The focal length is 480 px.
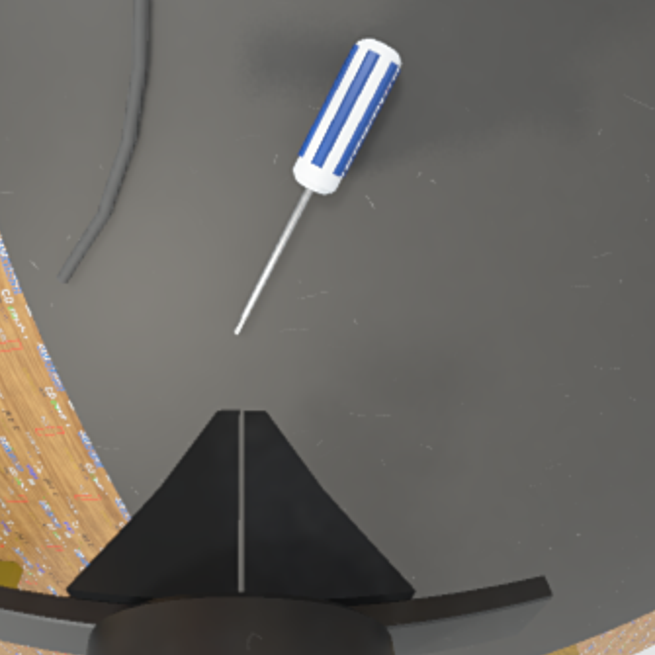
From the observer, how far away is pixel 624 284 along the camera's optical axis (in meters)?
0.258

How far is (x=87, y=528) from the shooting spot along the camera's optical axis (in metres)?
1.280

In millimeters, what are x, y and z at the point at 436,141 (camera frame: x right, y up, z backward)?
(53, 85, -206)

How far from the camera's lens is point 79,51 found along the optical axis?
0.162 metres

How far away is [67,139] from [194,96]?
2.45 inches

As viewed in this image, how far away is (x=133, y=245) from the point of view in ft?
0.693

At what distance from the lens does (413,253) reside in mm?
232

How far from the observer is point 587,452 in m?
0.331

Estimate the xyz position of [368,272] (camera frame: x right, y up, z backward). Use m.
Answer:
(0.021, 0.027, -0.235)

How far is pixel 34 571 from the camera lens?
4.619ft

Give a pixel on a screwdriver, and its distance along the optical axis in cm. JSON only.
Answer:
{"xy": [337, 135], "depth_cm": 18.0}

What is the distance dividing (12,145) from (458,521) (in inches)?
15.25

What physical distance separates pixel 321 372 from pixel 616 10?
0.257 metres

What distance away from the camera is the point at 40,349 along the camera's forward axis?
94.7 centimetres
